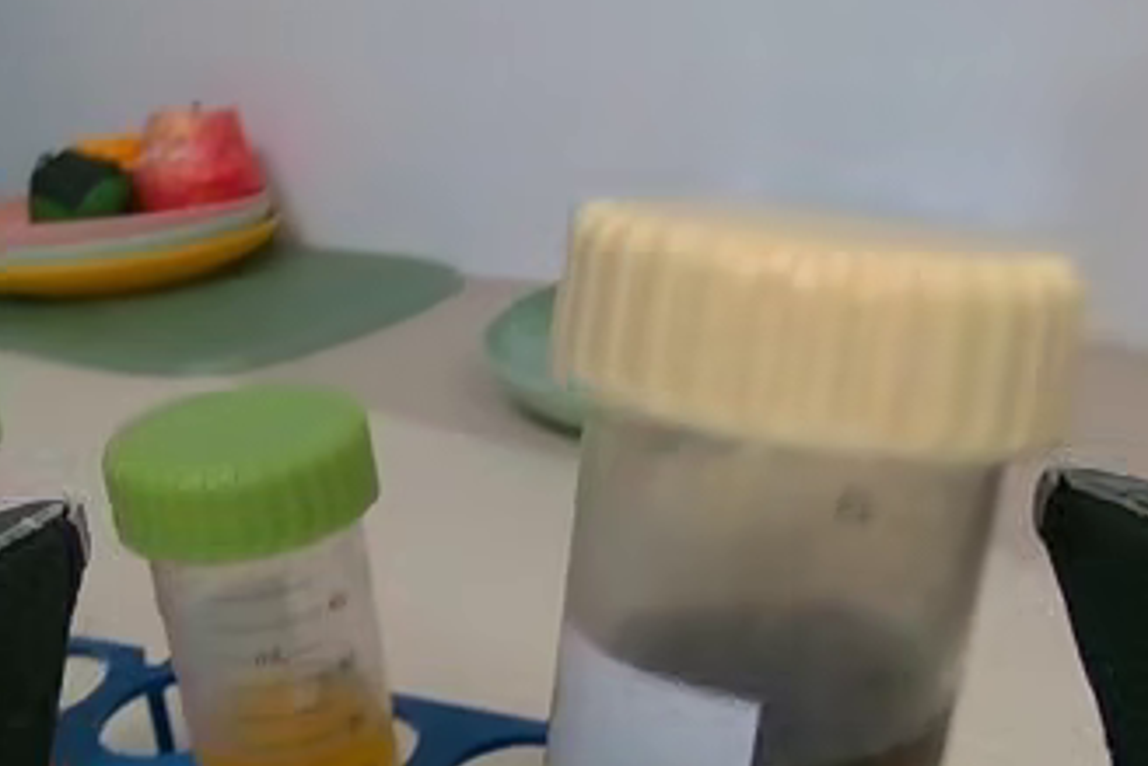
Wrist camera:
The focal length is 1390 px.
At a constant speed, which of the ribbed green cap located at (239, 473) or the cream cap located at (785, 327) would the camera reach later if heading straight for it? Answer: the ribbed green cap
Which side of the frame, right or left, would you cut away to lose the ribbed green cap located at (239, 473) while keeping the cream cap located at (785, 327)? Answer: left
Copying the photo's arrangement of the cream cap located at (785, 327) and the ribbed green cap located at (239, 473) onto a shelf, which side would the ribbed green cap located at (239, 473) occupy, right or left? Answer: left
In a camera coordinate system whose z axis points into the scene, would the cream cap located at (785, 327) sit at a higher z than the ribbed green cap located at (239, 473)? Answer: no
